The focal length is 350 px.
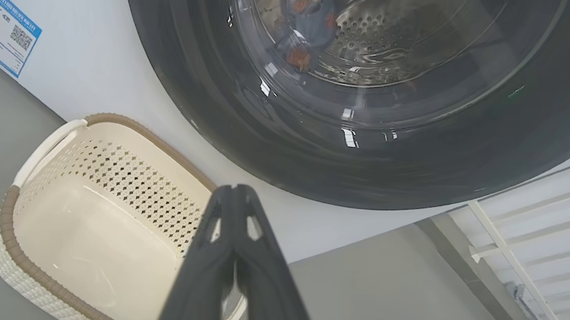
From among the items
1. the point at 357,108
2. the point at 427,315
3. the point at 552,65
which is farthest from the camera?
the point at 427,315

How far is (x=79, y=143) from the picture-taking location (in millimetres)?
412

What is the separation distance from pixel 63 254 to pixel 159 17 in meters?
0.332

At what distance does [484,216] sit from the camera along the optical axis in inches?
58.70

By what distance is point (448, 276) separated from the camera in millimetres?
1449

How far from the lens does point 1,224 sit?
266mm

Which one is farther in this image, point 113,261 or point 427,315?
point 427,315

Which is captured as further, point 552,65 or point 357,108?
point 357,108

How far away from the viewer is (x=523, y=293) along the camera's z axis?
1.696 metres

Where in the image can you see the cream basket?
(19,219)

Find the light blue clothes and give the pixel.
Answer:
(306, 21)

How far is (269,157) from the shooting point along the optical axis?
0.406 m

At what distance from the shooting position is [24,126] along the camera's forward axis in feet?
1.439

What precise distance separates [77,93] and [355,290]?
750 mm

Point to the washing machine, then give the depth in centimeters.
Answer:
(75, 28), 37.2 centimeters

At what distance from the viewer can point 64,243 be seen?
43.4cm

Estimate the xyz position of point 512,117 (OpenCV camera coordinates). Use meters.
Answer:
(0.211, -0.041, 0.341)

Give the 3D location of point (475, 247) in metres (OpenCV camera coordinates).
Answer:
(0.823, 0.376, 1.620)

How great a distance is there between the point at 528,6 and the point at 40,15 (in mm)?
503

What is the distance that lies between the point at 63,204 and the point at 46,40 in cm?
22.3
